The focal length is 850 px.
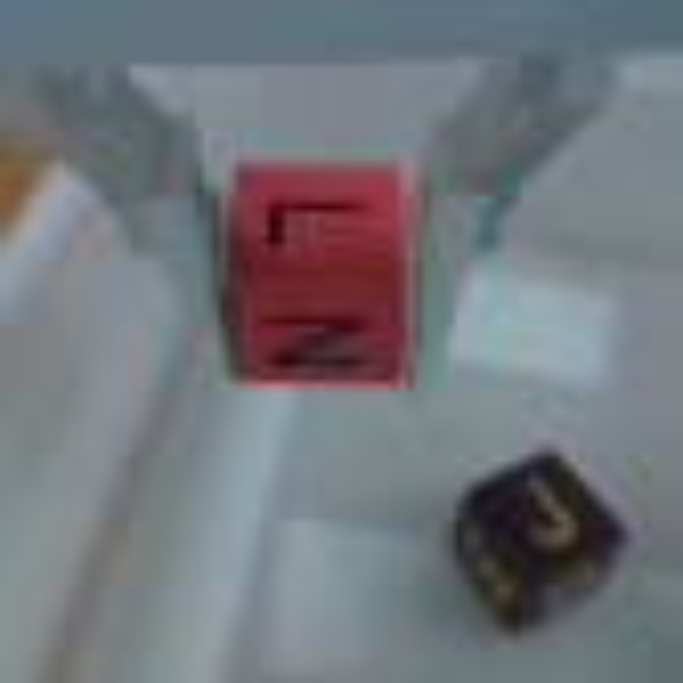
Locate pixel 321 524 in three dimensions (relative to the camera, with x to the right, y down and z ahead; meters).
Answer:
(-0.010, 0.063, 0.295)

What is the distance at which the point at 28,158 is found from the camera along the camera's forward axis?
0.40 m

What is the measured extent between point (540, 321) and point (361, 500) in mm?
113

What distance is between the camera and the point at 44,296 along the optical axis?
0.23 m

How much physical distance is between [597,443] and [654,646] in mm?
76

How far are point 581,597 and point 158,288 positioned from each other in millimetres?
175

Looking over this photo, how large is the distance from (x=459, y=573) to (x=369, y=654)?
41mm

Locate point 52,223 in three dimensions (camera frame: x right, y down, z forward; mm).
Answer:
(-80, -32, 231)

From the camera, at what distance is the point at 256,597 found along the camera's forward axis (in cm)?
27.7

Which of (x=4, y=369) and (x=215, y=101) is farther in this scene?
(x=215, y=101)

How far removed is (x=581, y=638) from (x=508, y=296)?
14.4cm

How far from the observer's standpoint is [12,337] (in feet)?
0.70

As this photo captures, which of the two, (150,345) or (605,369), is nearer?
(150,345)

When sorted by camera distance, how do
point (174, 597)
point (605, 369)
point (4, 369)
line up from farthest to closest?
point (605, 369), point (174, 597), point (4, 369)

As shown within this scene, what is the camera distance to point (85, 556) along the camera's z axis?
271 mm

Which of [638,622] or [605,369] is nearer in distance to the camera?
[638,622]

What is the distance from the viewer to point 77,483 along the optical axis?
0.867 ft

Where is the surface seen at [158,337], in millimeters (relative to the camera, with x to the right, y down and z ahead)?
(-68, -2, 306)

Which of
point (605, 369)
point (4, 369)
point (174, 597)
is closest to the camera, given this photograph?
point (4, 369)

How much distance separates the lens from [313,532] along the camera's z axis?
0.29 m

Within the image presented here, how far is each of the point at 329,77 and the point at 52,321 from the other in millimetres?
147

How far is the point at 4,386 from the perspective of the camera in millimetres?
215

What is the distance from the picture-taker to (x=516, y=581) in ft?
0.83
